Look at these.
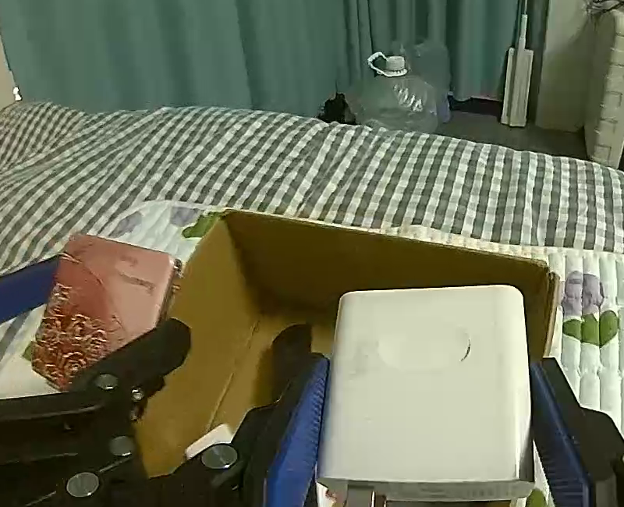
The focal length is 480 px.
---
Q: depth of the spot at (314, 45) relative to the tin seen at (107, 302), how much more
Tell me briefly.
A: About 1.703 m.
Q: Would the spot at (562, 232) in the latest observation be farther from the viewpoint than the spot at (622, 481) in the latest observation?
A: Yes
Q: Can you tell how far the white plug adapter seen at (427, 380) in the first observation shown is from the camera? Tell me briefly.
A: 0.103 m, roughly.
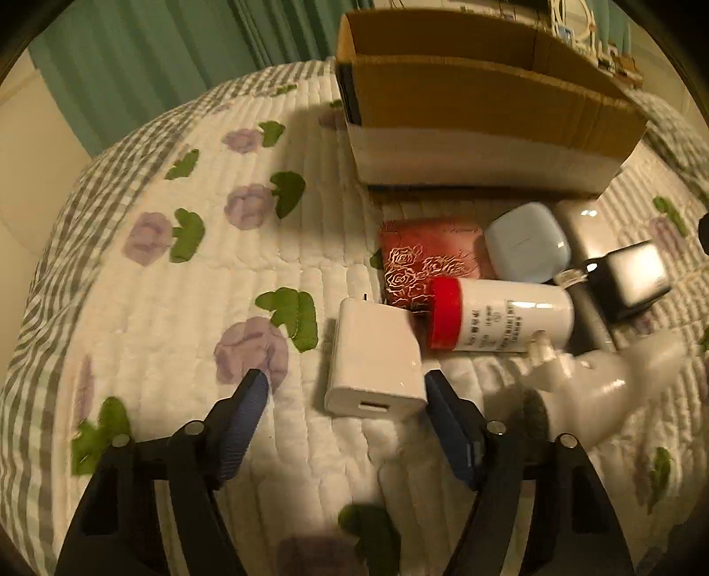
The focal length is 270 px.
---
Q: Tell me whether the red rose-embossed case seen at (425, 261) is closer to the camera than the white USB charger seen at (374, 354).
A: No
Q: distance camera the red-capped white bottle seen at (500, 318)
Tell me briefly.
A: Somewhere near 0.106 m.
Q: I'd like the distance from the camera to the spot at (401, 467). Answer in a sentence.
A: It's about 0.098 m away.
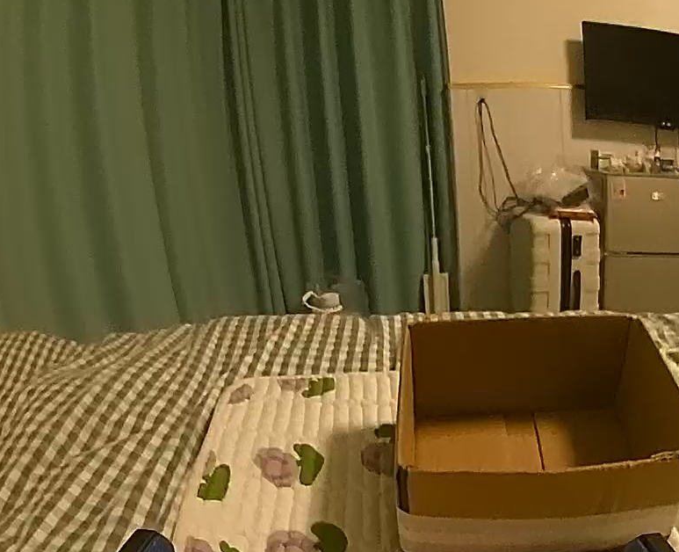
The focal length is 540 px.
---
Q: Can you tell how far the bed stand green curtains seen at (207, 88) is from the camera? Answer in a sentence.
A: It's 2.043 m away.
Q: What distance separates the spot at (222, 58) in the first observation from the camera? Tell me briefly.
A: About 1.404 m.
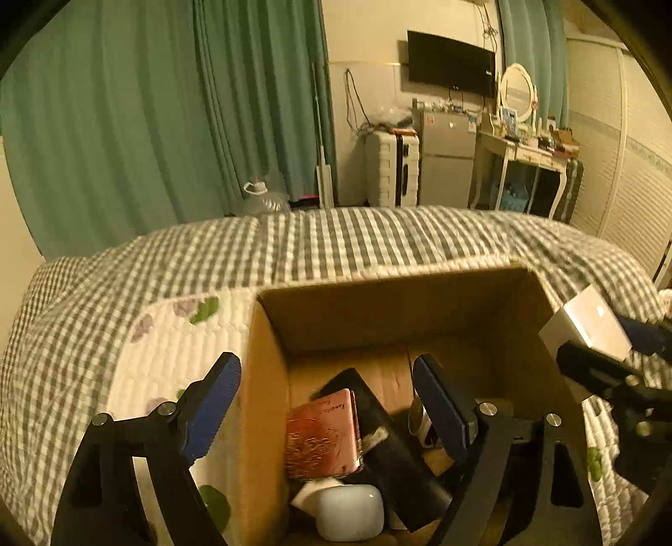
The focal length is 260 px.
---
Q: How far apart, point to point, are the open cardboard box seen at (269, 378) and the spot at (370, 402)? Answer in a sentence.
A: I get 0.078 m.
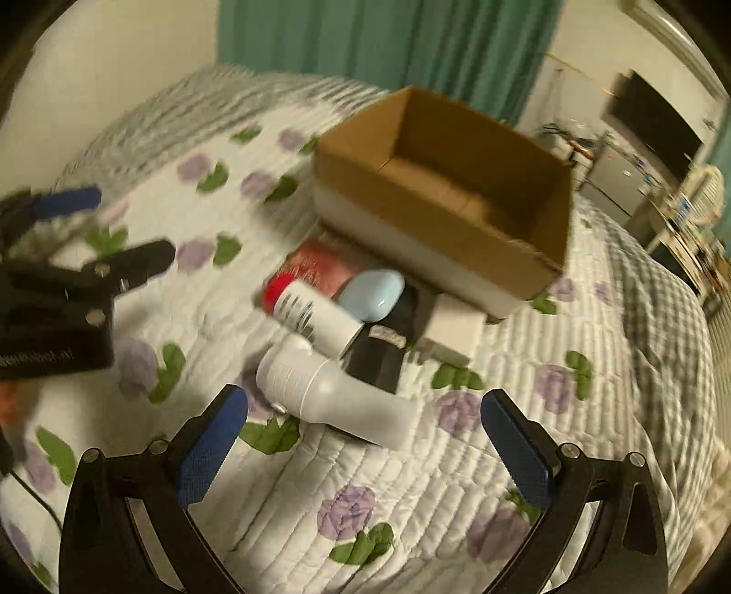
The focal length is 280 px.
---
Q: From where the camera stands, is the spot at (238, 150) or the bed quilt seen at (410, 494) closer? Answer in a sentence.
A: The bed quilt seen at (410, 494) is closer to the camera.
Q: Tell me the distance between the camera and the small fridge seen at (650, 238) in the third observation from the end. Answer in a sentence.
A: It's 1.732 m away.
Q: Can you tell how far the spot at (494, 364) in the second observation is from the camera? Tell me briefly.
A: 0.114 m.
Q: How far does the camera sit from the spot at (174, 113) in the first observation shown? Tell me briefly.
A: 0.638 m.
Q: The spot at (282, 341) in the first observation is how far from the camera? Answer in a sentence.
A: It's roughly 0.343 m from the lens.
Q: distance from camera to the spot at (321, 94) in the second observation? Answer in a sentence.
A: Its depth is about 0.256 m.
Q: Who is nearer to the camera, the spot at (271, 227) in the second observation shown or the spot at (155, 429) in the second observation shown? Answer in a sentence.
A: The spot at (155, 429) in the second observation shown is nearer the lens.
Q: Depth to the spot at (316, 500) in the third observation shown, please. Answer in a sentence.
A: It's 0.415 m away.
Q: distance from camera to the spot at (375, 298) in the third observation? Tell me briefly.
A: Close to 2.378 m.
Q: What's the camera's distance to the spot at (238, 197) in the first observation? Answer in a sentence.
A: Its depth is about 0.493 m.
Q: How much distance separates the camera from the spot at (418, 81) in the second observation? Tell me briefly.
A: 0.088 m.
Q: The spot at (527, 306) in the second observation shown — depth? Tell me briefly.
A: Roughly 0.105 m.
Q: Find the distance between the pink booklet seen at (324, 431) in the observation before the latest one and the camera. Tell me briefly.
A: Maybe 0.171 m.
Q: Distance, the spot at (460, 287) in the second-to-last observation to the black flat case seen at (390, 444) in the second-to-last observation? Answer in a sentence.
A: They're about 0.126 m apart.
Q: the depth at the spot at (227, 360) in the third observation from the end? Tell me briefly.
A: Approximately 0.641 m.
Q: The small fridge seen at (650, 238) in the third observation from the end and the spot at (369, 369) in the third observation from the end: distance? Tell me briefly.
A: Estimated: 1.584 m.
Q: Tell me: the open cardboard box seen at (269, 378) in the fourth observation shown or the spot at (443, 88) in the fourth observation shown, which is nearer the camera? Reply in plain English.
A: Looks like the open cardboard box seen at (269, 378) in the fourth observation shown.
